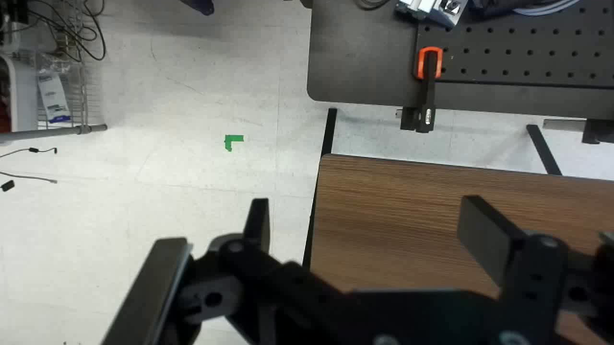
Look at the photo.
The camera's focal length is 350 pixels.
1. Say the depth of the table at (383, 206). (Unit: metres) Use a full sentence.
The photo places the table at (383, 206) at a depth of 0.59 m.
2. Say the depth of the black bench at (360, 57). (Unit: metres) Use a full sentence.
The photo places the black bench at (360, 57) at a depth of 0.49 m.
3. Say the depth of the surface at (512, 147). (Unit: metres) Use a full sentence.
The photo places the surface at (512, 147) at a depth of 1.17 m.
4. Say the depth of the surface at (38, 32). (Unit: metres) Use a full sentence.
The photo places the surface at (38, 32) at a depth of 1.25 m.
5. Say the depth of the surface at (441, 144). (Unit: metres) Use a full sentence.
The photo places the surface at (441, 144) at a depth of 1.21 m.
